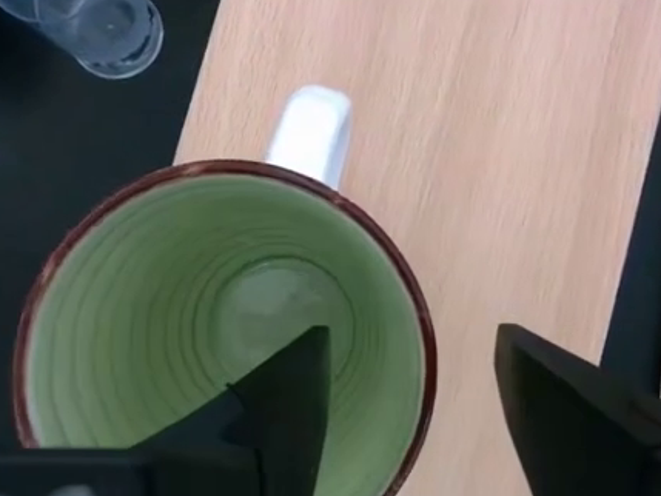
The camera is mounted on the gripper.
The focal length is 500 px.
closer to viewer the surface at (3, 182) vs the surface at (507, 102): The surface at (507, 102)
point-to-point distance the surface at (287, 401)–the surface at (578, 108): 0.202 m
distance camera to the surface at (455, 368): 0.213 m
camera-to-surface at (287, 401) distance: 0.073 m
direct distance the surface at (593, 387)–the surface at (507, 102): 0.175 m
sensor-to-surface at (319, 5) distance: 0.220 m
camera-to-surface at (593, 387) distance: 0.069 m
